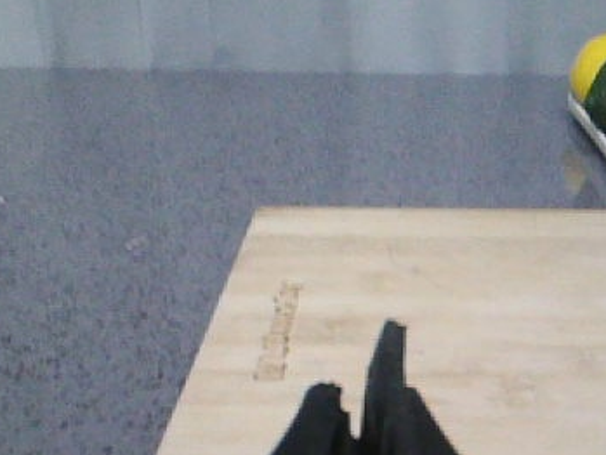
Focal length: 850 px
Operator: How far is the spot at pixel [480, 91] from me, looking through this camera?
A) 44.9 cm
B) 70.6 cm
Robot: B) 70.6 cm
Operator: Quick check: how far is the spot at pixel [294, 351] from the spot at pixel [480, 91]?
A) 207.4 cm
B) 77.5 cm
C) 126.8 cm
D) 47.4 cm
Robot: D) 47.4 cm
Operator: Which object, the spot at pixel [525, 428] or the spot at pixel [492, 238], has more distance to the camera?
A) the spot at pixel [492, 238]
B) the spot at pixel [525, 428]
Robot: A) the spot at pixel [492, 238]
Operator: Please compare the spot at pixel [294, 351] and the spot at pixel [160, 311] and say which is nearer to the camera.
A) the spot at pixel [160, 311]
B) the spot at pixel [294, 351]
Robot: B) the spot at pixel [294, 351]
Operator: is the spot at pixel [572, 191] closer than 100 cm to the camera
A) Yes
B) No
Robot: A) Yes
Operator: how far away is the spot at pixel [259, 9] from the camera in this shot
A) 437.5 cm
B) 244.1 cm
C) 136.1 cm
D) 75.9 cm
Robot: D) 75.9 cm
